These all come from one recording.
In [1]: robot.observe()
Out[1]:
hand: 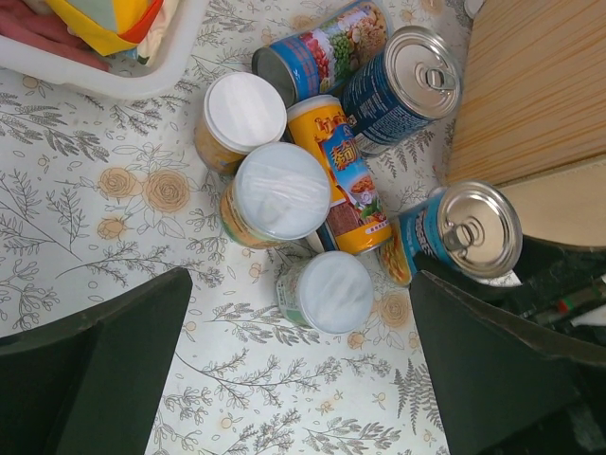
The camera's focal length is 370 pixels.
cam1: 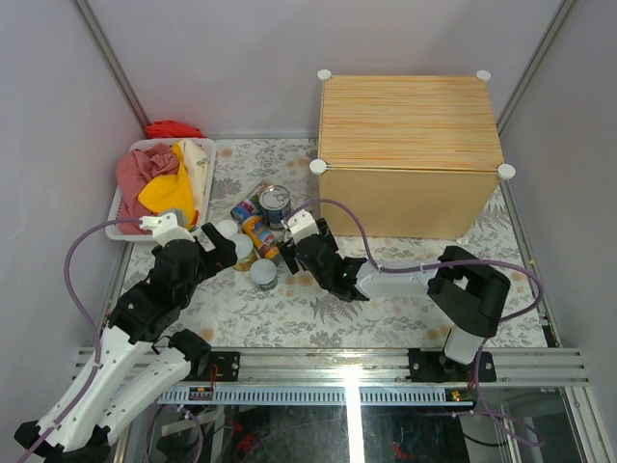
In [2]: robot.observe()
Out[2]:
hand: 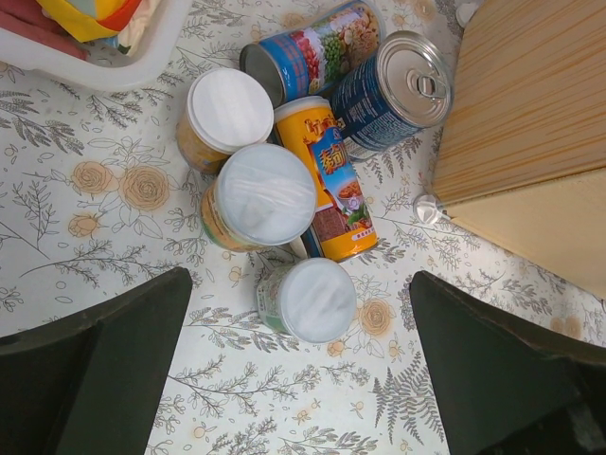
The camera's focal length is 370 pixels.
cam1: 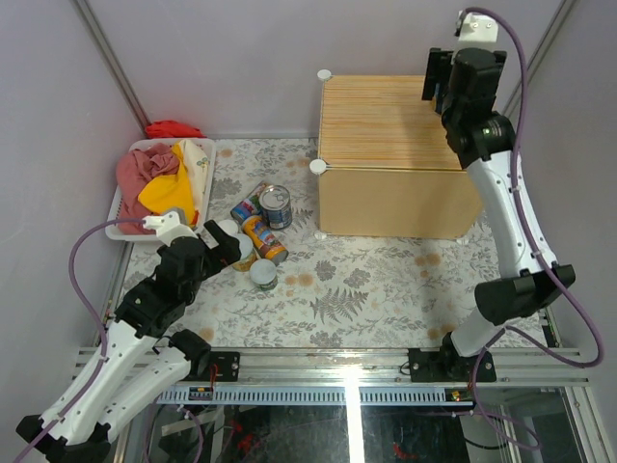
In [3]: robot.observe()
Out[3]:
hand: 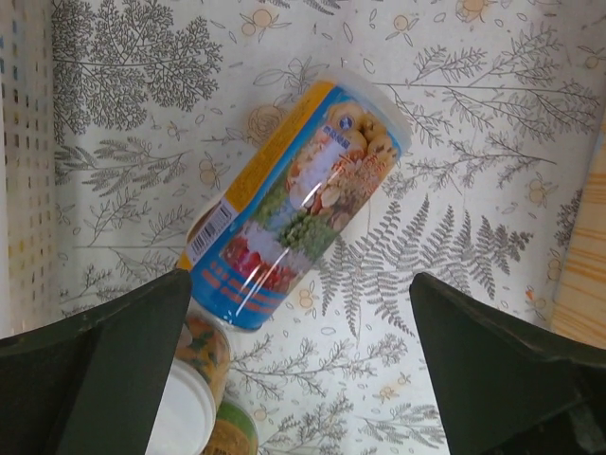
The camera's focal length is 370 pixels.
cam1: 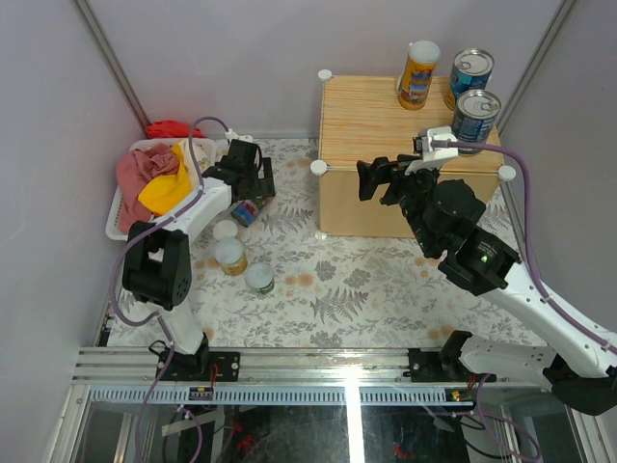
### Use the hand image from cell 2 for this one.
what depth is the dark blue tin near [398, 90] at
around 30.4 cm

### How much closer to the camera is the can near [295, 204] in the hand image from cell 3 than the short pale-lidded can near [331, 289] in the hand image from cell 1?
11.4 cm

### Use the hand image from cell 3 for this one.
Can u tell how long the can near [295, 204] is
around 14.1 cm

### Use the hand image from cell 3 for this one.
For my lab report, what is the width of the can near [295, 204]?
around 6.4 cm

